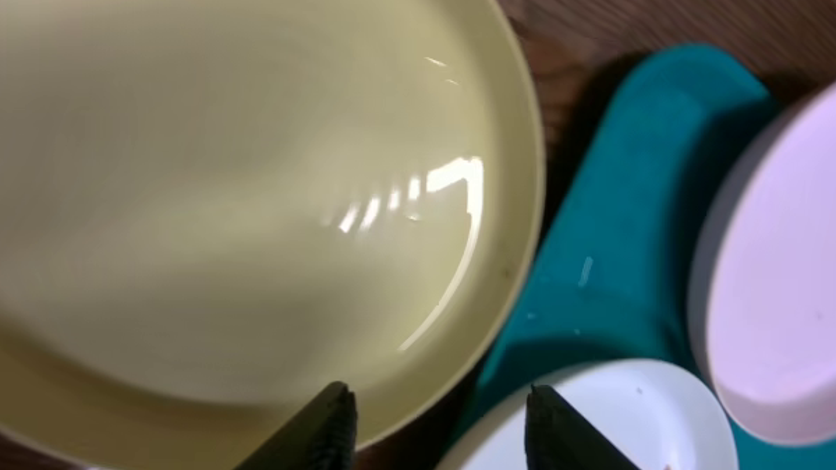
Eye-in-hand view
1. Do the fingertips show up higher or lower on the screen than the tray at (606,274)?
lower
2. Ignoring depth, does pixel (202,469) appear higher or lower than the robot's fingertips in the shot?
lower
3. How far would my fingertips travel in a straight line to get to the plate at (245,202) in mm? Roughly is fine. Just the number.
95
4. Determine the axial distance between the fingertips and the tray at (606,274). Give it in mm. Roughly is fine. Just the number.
104
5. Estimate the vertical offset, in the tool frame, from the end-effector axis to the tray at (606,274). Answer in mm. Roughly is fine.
28 down
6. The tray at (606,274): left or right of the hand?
right
